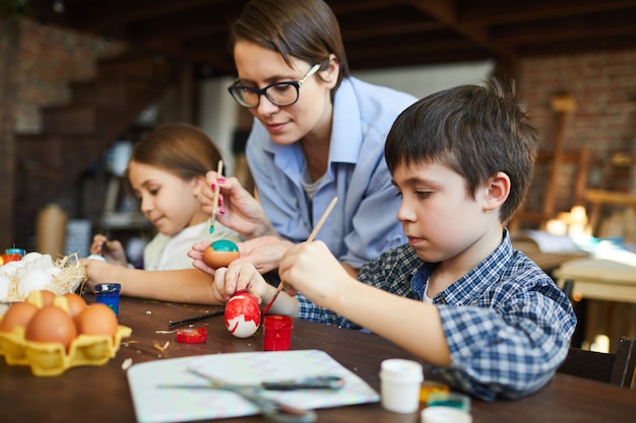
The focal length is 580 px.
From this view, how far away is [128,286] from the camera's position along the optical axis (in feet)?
4.57

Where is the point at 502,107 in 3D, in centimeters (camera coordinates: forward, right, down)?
(120, 38, -22)

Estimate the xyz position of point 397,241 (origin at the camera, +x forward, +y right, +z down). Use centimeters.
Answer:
(165, 23, 9)

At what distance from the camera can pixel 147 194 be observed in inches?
80.6

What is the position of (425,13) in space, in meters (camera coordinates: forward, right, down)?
(5.41, 1.00, -1.84)

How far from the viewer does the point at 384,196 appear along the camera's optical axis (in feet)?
5.31

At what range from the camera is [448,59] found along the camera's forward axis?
7086mm

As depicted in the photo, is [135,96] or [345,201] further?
[135,96]

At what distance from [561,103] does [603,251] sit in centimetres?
329

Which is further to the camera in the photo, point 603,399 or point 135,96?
point 135,96

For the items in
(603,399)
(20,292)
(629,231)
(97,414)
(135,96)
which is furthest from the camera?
(135,96)

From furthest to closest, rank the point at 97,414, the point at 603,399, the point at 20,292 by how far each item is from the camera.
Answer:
the point at 20,292, the point at 603,399, the point at 97,414

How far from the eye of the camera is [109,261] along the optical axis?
1.92 m

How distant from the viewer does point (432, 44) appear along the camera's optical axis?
6316 mm

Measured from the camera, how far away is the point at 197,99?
8781 millimetres

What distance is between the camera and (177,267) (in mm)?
1807

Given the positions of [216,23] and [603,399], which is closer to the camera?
[603,399]

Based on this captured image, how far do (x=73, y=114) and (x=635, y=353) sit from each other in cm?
590

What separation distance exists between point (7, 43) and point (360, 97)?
4591 mm

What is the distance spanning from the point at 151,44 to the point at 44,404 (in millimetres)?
6443

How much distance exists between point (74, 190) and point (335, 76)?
5848 millimetres

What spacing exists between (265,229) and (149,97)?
5048 millimetres

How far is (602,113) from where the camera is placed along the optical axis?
20.5 ft
